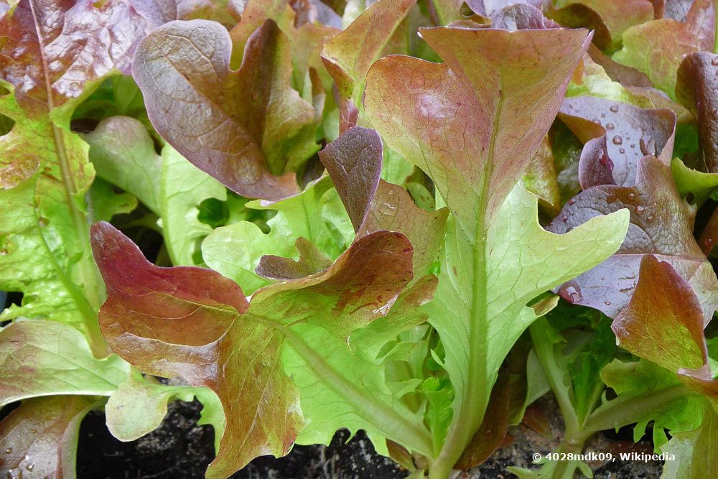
<question>Length of the lobed leaf at 479,185? A rough figure will do. Reply in plain English.</question>
<answer>The longest measurement of the lobed leaf at 479,185 is around 11 cm.</answer>
<question>How wide does the lobed leaf at 479,185 measure? A rough figure will do. Reply in plain English.</question>
<answer>The breadth of the lobed leaf at 479,185 is about 6 cm.</answer>
<question>To pick up the red oak leaf lettuce at 228,105, how wide is it across? A rough figure will do. Reply in plain English.</question>
<answer>The width of the red oak leaf lettuce at 228,105 is 6 cm.</answer>
<question>Next: the lobed leaf at 479,185 or the light green leaf at 282,234, which is closer to the camera? Reply in plain English.</question>
<answer>For the lobed leaf at 479,185 versus the light green leaf at 282,234, closer to the camera is the lobed leaf.</answer>
<question>For this image, determine the depth of the red oak leaf lettuce at 228,105. A rough figure will do. Reply in plain English.</question>
<answer>The camera depth at the red oak leaf lettuce at 228,105 is 29 cm.</answer>
